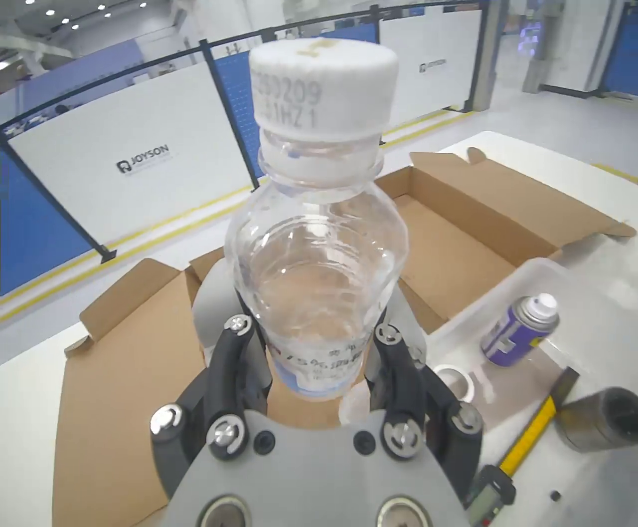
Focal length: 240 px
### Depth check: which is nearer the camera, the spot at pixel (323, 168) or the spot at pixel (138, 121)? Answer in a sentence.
From the camera's viewpoint, the closer of the spot at pixel (323, 168) and the spot at pixel (138, 121) is the spot at pixel (323, 168).

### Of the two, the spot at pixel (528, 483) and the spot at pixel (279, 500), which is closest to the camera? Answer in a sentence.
The nearer to the camera, of the spot at pixel (528, 483) and the spot at pixel (279, 500), is the spot at pixel (279, 500).

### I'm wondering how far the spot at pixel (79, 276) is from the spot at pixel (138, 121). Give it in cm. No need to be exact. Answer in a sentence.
The spot at pixel (138, 121) and the spot at pixel (79, 276) sit about 139 centimeters from each other.

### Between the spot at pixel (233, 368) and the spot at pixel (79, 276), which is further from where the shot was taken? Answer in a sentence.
Of the spot at pixel (79, 276) and the spot at pixel (233, 368), the more distant from the viewpoint is the spot at pixel (79, 276).

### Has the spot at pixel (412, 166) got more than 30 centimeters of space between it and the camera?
Yes.

